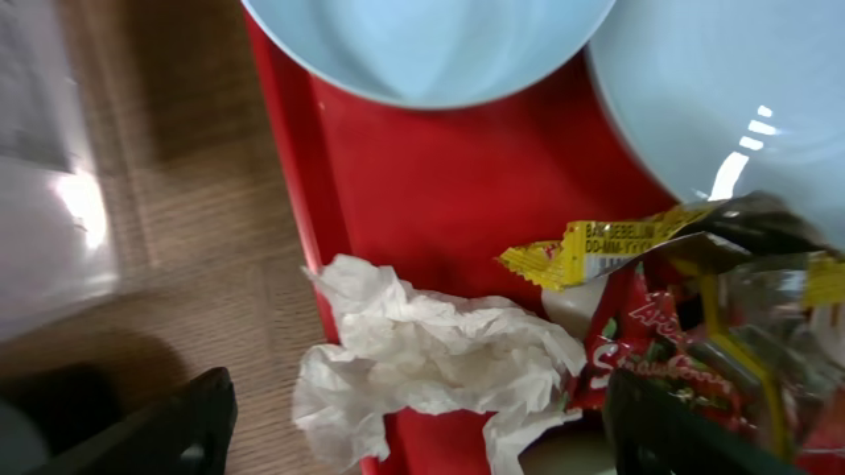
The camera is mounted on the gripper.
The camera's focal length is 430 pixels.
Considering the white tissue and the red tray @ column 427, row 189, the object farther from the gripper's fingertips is the red tray.
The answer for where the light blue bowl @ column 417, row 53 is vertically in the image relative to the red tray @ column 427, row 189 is up.
